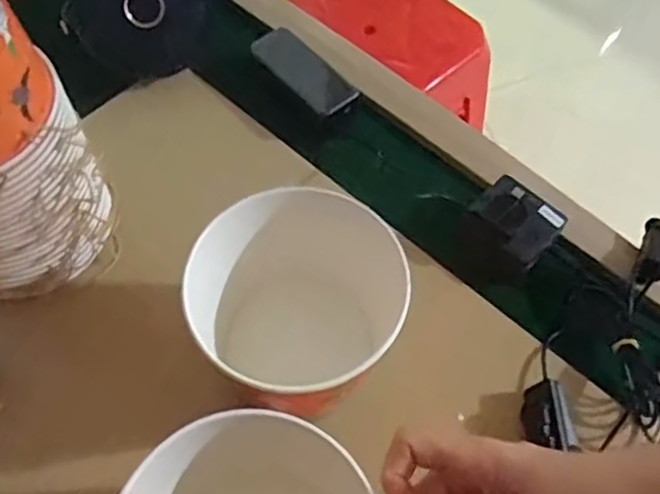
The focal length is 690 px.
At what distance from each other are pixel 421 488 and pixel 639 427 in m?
0.310

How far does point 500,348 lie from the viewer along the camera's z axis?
0.628 metres

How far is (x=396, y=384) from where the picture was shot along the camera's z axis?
0.616 metres

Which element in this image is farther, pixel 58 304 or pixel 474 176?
pixel 474 176

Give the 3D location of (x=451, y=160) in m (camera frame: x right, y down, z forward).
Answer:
(0.129, -0.092, 0.730)

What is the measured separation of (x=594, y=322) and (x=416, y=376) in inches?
6.64

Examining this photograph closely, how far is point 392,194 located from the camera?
2.334 ft

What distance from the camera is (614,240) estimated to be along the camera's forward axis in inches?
26.67

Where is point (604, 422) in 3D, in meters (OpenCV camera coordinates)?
(0.236, 0.151, 0.590)

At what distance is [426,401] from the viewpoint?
1.998ft

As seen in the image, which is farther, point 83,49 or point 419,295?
point 83,49

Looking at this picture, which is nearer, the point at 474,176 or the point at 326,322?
the point at 326,322

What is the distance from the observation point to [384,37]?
3.449ft

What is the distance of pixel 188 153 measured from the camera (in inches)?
28.25

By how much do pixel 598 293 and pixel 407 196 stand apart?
0.204 m

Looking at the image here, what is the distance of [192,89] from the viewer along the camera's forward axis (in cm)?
76.7

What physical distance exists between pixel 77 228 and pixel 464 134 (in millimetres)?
405

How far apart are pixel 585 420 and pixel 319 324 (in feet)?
0.808

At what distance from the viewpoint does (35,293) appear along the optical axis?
619 mm

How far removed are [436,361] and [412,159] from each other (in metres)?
0.223

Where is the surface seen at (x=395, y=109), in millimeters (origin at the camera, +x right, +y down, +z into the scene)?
(73, -152, 762)
